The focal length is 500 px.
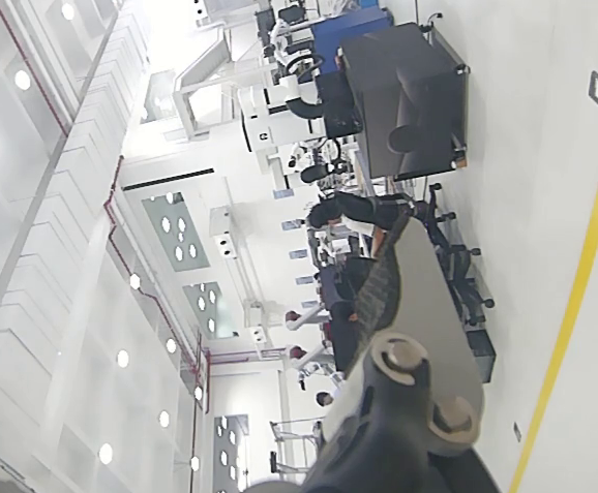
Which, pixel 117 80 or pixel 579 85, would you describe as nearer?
pixel 579 85

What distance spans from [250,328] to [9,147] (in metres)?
4.693

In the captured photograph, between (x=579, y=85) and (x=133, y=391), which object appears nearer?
(x=579, y=85)

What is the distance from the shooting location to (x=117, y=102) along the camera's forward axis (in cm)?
641.4

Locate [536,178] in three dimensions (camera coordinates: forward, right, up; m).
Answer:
(2.567, 1.034, 0.314)

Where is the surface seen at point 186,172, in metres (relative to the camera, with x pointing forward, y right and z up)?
(7.150, -1.586, 1.077)

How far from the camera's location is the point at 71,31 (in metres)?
5.886

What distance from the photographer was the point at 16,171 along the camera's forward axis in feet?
17.012

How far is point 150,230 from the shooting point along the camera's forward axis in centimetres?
716.9

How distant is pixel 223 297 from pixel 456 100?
5.524m

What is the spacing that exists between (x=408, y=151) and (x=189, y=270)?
5133 mm

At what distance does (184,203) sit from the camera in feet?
24.033

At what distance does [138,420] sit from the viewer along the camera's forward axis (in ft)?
21.770

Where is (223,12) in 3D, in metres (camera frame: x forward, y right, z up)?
(7.183, -1.028, 3.500)

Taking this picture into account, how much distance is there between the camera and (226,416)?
7805mm

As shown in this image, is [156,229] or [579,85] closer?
[579,85]

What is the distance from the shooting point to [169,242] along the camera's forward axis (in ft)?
24.677

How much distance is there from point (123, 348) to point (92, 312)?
0.968 meters

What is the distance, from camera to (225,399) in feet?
25.952

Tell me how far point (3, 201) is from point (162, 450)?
4.258 m

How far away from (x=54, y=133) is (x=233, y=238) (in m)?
3.112
